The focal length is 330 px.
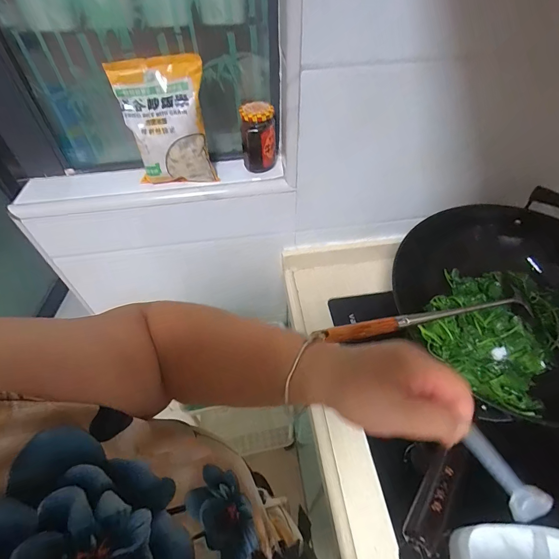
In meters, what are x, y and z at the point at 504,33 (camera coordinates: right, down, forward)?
(0.354, -0.388, 0.517)

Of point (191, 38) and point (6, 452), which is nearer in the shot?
point (6, 452)

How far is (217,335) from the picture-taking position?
0.289 meters

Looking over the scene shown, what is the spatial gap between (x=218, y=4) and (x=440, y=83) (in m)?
0.381

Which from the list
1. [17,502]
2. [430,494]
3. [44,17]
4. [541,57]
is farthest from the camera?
[541,57]

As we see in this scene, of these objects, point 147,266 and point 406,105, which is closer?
point 406,105

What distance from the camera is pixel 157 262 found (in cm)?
71.0

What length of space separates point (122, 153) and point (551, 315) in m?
0.855

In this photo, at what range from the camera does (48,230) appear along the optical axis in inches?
24.11

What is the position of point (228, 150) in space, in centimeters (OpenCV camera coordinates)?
(-10.7, -27.2, 69.1)

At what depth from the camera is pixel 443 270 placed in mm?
623

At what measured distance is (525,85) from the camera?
22.95 inches

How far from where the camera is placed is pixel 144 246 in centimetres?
67.6

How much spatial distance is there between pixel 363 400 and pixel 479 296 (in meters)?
0.470

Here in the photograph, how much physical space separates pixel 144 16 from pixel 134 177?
25.6 centimetres

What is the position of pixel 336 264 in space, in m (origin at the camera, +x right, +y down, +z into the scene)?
(0.133, -0.036, 0.766)

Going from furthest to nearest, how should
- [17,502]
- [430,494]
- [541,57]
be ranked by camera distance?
1. [541,57]
2. [430,494]
3. [17,502]

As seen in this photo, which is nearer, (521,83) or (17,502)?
(17,502)

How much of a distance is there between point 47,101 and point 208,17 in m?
0.318

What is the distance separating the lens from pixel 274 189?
2.019ft

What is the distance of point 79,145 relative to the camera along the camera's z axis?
0.664 m

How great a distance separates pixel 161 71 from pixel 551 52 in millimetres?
655

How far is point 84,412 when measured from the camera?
8.15 inches
